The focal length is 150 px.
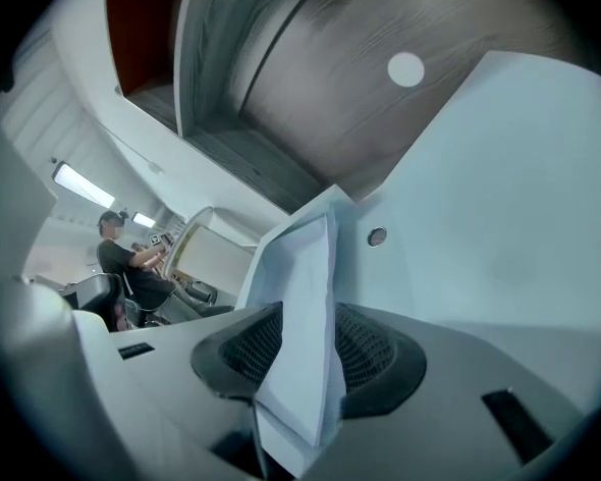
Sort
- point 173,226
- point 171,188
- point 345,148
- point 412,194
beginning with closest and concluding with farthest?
point 412,194 → point 345,148 → point 171,188 → point 173,226

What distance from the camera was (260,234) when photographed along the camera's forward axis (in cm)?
134.5

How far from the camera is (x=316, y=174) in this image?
1.257ft

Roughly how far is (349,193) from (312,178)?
14.0 centimetres

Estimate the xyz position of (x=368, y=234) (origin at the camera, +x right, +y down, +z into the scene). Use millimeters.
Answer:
(91, -7, 195)

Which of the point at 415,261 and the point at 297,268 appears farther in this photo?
the point at 297,268

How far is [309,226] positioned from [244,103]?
0.990 ft

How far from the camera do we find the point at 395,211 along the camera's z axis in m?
0.17

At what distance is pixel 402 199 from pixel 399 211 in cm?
1.6

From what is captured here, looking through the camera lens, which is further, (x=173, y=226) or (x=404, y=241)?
(x=173, y=226)

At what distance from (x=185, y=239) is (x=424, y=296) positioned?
3.022ft

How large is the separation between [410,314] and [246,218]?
3.624ft

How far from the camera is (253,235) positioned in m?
1.53

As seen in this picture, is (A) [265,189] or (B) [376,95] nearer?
(B) [376,95]

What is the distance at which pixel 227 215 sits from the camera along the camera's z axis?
4.046 ft

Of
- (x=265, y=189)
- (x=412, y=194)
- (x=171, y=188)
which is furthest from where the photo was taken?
(x=171, y=188)

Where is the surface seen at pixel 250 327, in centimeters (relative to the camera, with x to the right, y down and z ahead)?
(-2.5, 4.4, 7.1)

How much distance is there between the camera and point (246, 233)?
1595 mm

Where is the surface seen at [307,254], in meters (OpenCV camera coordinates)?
(0.012, 0.025, 0.280)

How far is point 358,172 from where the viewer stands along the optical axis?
303 mm

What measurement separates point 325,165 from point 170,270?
87.7 centimetres

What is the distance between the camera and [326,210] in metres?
0.25

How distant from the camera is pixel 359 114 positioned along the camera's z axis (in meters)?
0.20
